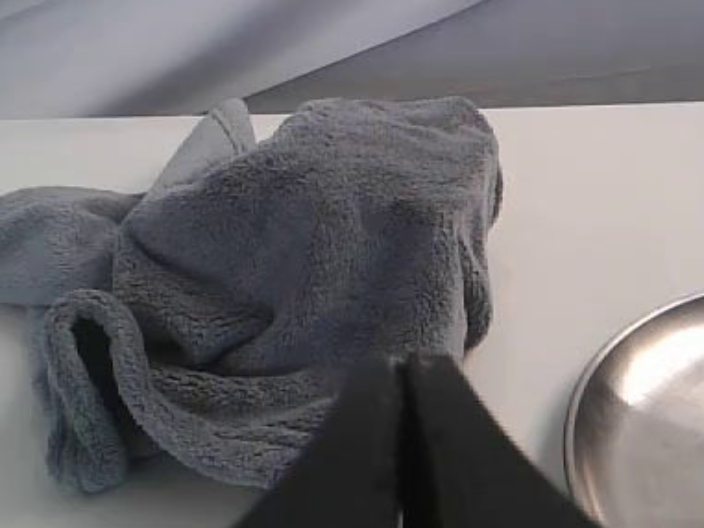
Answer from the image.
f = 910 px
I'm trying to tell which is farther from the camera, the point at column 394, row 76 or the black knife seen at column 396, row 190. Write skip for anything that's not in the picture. skip
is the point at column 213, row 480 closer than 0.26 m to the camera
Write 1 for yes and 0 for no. 0
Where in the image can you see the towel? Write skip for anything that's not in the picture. column 279, row 279
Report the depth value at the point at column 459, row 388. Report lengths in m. approx. 0.104 m
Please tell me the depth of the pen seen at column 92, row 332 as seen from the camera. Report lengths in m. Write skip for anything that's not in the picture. skip
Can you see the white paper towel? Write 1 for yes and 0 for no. 0
